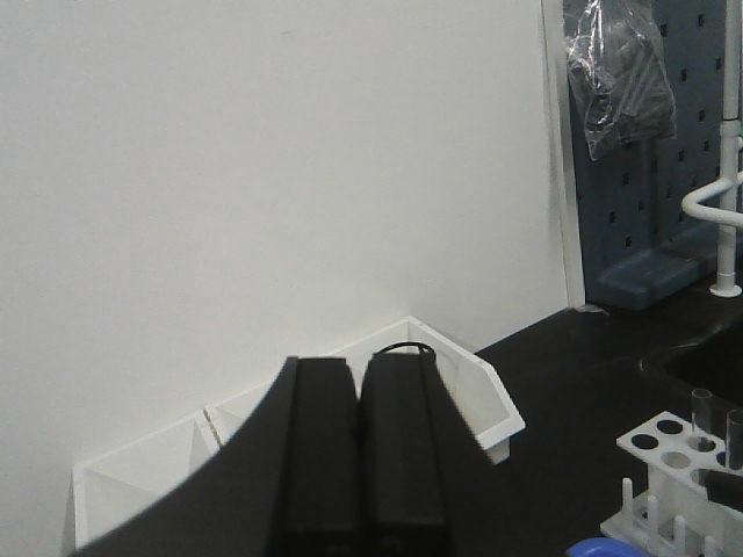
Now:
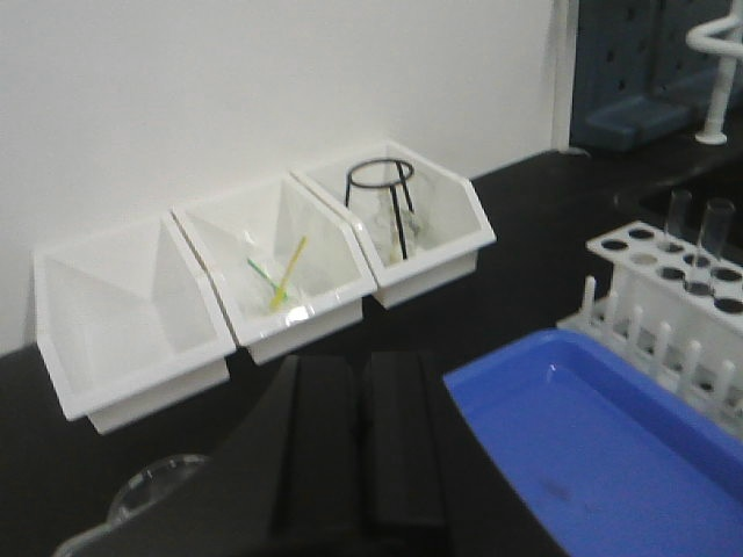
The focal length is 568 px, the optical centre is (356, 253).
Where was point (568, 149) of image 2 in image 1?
[585, 306]
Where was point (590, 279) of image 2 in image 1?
[626, 480]
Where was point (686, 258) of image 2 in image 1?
[719, 456]
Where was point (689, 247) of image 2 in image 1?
[719, 443]
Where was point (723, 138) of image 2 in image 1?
[738, 290]
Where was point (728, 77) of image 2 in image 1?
[730, 234]
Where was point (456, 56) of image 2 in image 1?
[466, 235]
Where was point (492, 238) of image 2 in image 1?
[521, 426]
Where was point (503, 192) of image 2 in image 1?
[526, 359]
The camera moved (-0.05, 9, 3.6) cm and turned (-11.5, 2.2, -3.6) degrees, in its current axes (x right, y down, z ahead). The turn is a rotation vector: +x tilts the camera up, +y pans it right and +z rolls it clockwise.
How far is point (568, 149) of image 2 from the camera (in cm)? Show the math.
In image 1: (585, 306)
Lens distortion: small
With the camera's turn undone = (585, 306) rotated by (11.5, -2.2, 3.6) degrees = (560, 205)
Shift in y = 205 − 149 = 56 px
Pixels from centre = 205 − 253 = -48 px
Depth = (focal length × move down − pixels from centre × move ahead) ÷ shift = (568 × 9 − (-48) × 3.6) ÷ 56 = (5112 − (-172.8)) ÷ 56 = 5284.8 ÷ 56 = 94.4 cm
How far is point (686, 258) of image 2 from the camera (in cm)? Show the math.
In image 1: (719, 456)
Lens distortion: small
With the camera's turn undone = (719, 456) rotated by (11.5, -2.2, 3.6) degrees = (662, 351)
Shift in y = 351 − 258 = 93 px
Pixels from centre = 351 − 253 = 98 px
Depth = (focal length × move down − pixels from centre × move ahead) ÷ shift = (568 × 9 − 98 × 3.6) ÷ 93 = (5112 − 352.8) ÷ 93 = 4759.2 ÷ 93 = 51.2 cm
